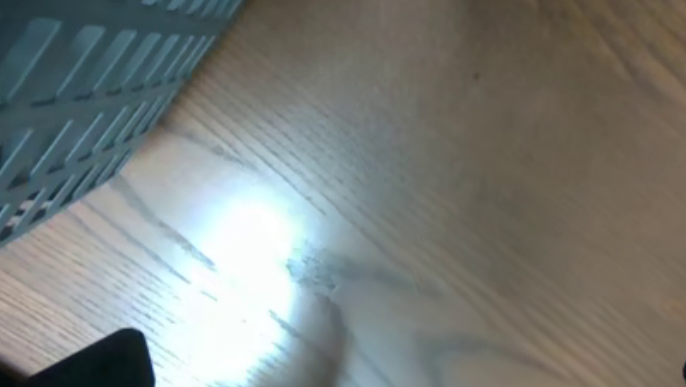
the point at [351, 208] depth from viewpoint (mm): 357
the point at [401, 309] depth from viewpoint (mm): 368
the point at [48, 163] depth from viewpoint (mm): 211
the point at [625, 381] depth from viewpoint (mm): 364
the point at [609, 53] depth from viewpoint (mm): 323
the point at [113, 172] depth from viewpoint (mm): 332
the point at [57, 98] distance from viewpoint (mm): 174
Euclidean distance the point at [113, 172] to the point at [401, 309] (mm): 192
